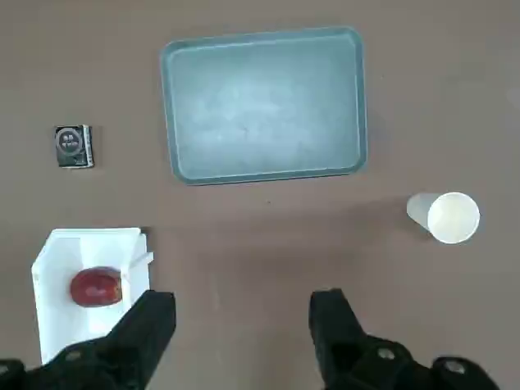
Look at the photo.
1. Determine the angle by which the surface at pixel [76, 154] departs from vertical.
86°
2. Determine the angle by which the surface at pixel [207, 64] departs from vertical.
90°
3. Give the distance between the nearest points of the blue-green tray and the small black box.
13.5 cm
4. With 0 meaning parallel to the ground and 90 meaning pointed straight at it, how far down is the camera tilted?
83°
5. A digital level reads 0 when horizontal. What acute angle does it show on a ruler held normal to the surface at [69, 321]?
5°
